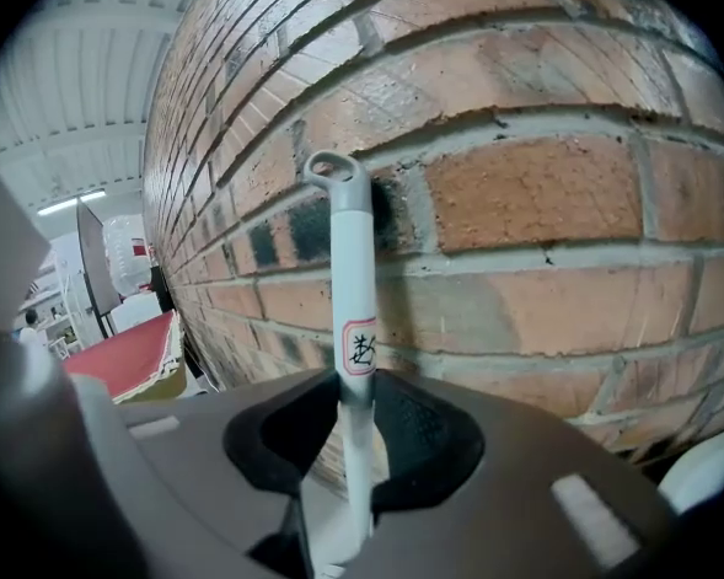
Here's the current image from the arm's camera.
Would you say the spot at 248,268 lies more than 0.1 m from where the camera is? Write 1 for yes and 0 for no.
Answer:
1
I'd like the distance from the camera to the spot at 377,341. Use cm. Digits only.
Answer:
12.8
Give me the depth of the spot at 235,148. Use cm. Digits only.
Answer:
13.7
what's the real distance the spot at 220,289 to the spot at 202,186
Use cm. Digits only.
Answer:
17.2
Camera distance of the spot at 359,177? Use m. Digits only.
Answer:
0.094
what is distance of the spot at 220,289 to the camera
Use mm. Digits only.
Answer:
272
